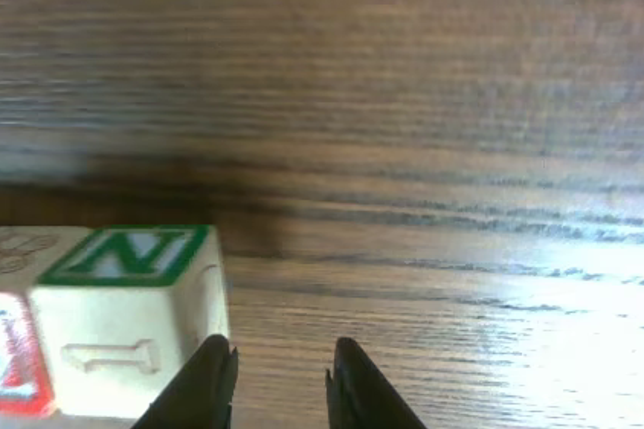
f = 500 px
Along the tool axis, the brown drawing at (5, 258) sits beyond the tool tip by 0.8 inches.
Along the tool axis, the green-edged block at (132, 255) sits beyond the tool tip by 0.7 inches.
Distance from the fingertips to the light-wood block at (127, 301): 1.2 inches.
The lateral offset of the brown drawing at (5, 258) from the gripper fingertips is 2.4 inches left.
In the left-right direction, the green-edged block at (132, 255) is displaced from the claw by 1.2 inches left.
